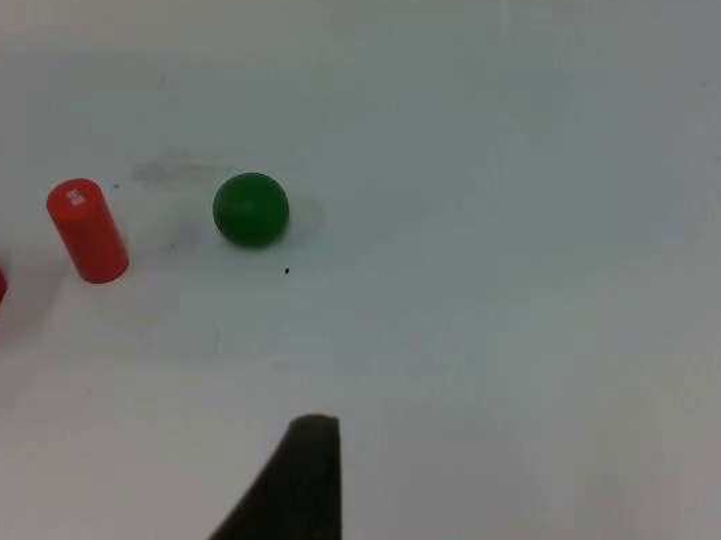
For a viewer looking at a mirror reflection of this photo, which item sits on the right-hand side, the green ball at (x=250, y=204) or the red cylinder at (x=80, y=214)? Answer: the red cylinder
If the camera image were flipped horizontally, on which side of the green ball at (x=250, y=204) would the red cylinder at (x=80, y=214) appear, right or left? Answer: right
